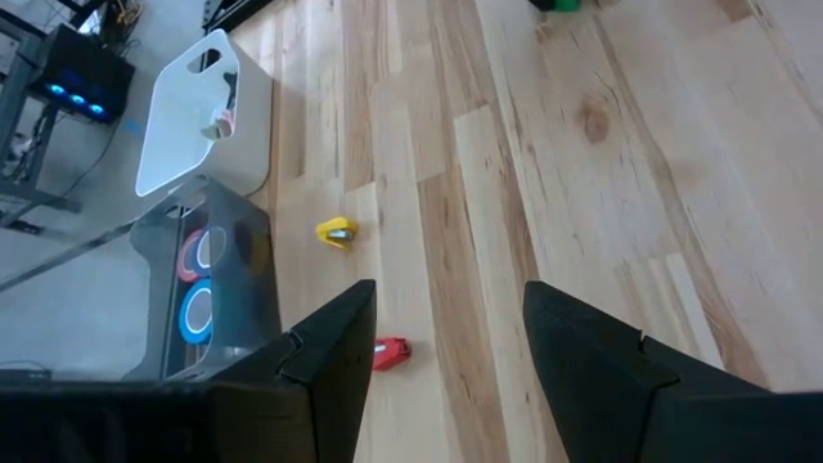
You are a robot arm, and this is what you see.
<question>How much left-right adjustment before the fingers are lined up with the blue roll at (196, 309)? Round it.</question>
<answer>9 in to the left</answer>
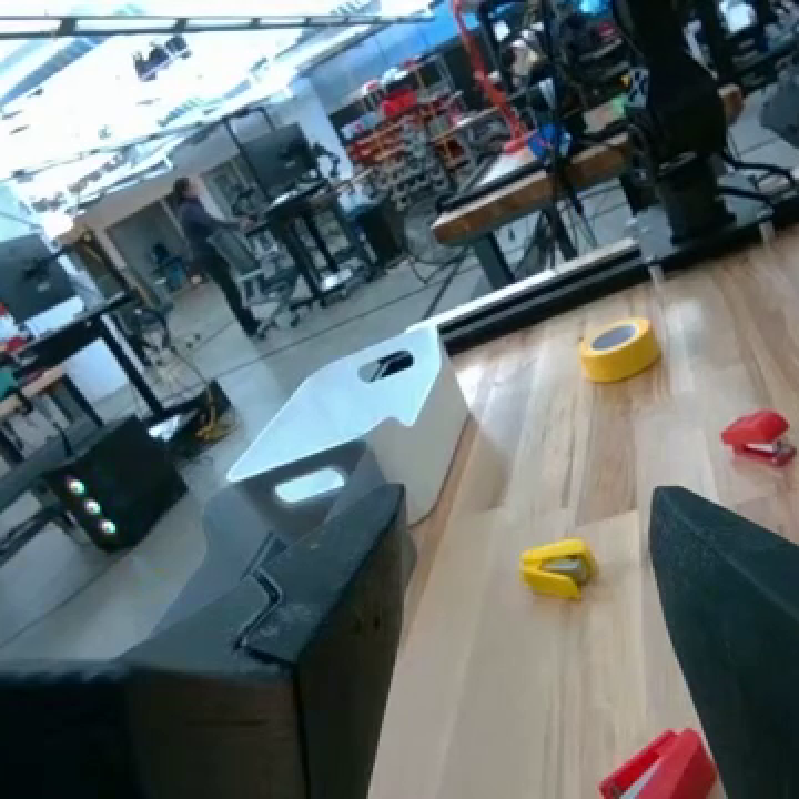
<question>How much left-right adjustment before the fingers are lined up with the small red stapler at (753, 433)? Round it.</question>
<answer>6 in to the right</answer>
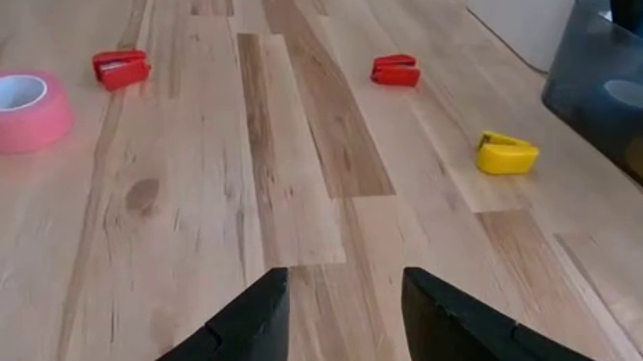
<question>How much left-right adjustment before the fingers are lined up with the yellow stapler at (508, 153)? Round it.</question>
<answer>5 in to the right</answer>
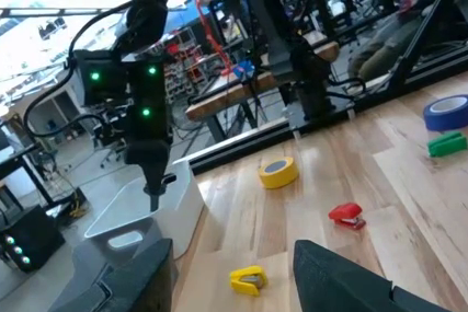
<question>How much left-right adjustment before the fingers are lined up with the small red stapler at (344, 214)? Round it.</question>
<answer>6 in to the right</answer>
